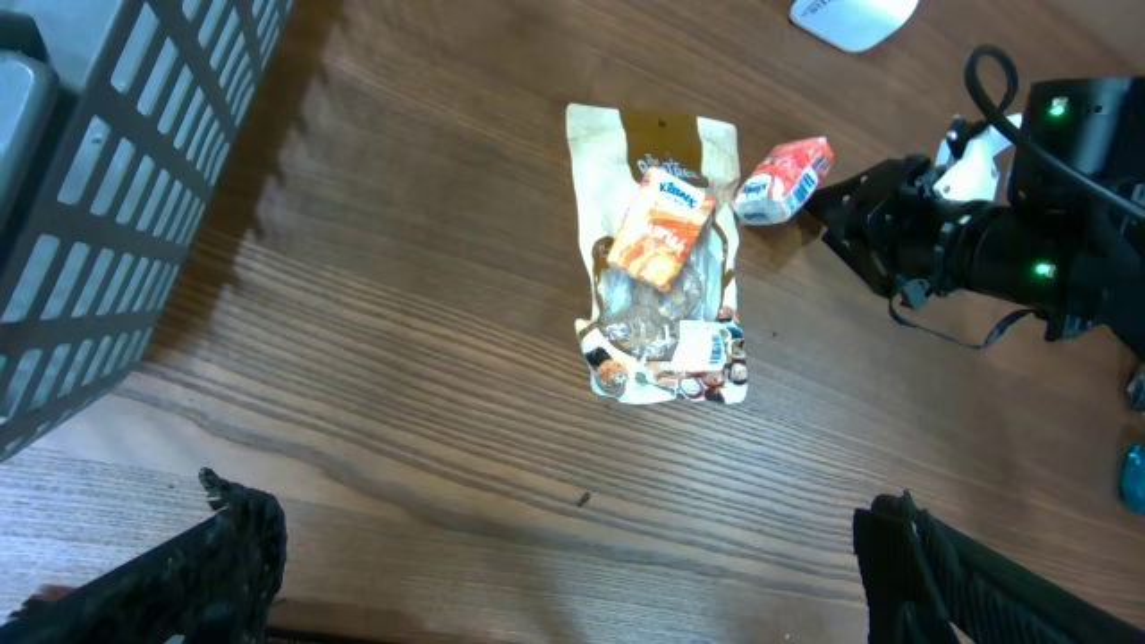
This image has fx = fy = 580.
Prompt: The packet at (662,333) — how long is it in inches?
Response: That's around 8.8 inches.

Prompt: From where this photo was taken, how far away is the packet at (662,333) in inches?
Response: 17.1 inches or so.

